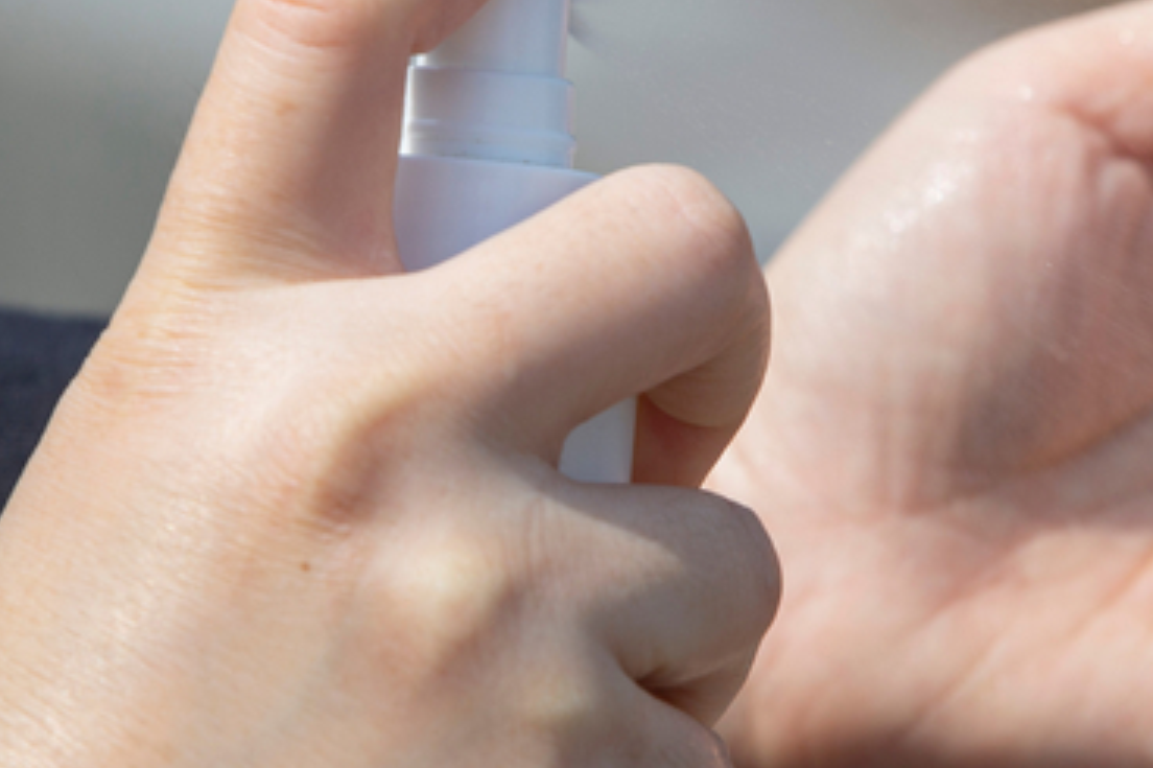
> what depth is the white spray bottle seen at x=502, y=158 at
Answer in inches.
14.1
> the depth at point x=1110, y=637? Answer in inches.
18.9
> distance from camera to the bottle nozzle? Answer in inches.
14.1
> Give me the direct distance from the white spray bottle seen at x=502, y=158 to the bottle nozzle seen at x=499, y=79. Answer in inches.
0.4
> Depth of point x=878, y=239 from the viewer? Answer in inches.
18.9
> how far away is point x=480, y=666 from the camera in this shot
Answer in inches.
13.4
